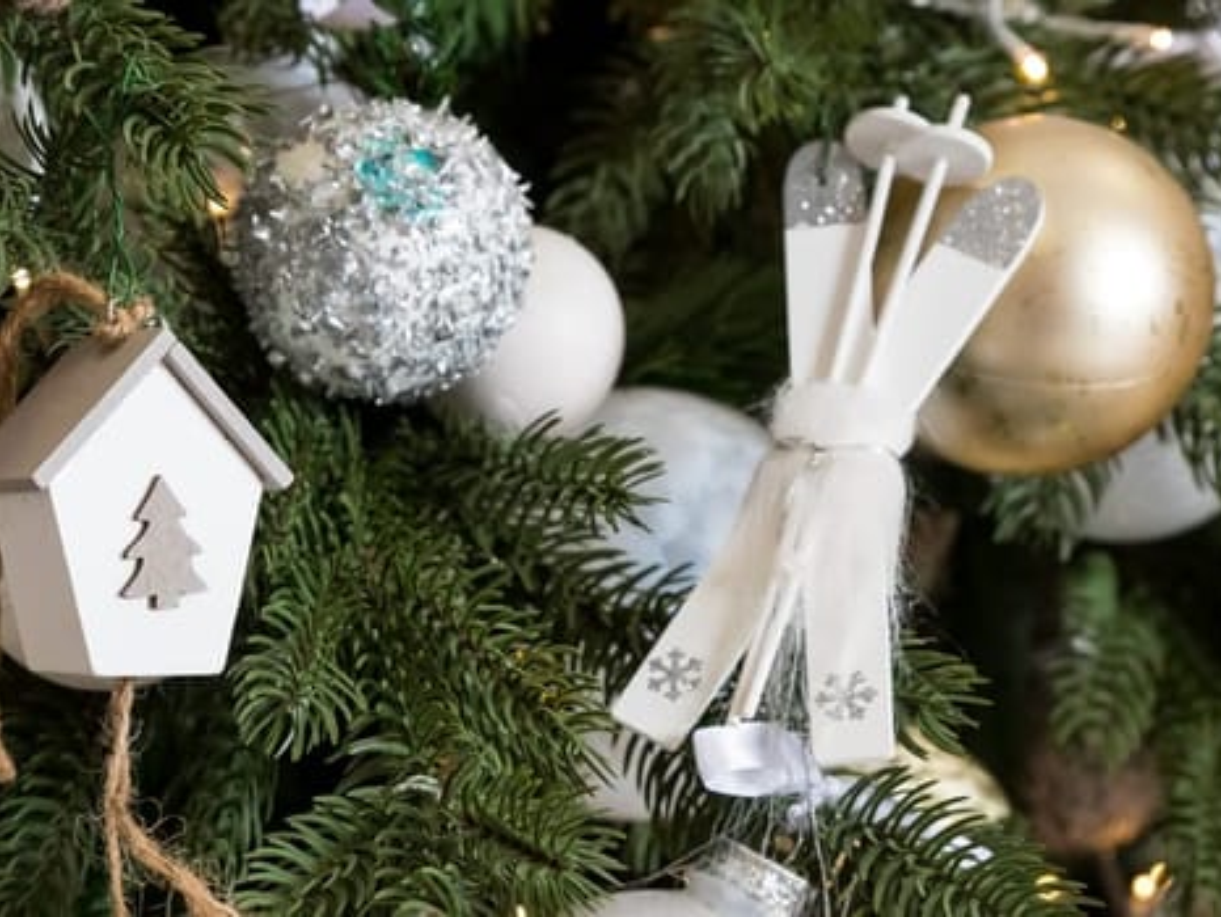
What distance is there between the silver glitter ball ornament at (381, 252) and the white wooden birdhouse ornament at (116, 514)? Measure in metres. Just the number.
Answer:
0.090
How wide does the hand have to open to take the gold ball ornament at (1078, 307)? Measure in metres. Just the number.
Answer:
0.075
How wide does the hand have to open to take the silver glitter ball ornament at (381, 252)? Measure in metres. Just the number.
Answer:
0.060
